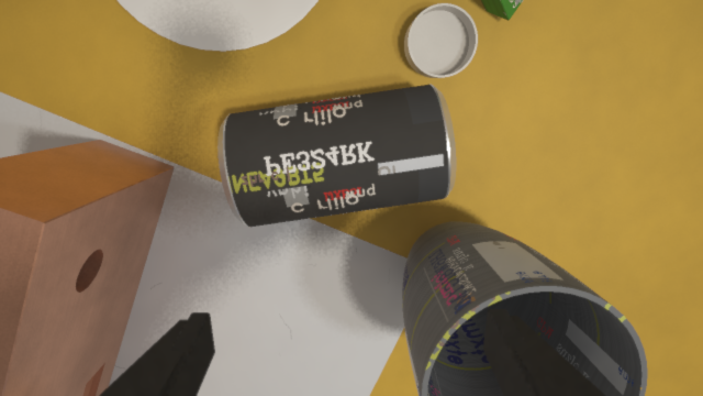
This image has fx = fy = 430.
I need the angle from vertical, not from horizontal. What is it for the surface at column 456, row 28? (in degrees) About 90 deg.
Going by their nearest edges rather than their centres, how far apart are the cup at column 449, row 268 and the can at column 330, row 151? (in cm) About 2.0 cm.
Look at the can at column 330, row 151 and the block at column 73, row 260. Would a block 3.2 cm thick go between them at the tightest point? Yes.
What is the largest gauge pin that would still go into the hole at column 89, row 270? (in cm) About 2.2 cm.
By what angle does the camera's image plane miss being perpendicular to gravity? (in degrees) About 13 deg.
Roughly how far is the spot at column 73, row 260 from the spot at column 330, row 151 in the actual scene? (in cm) About 12.7 cm.
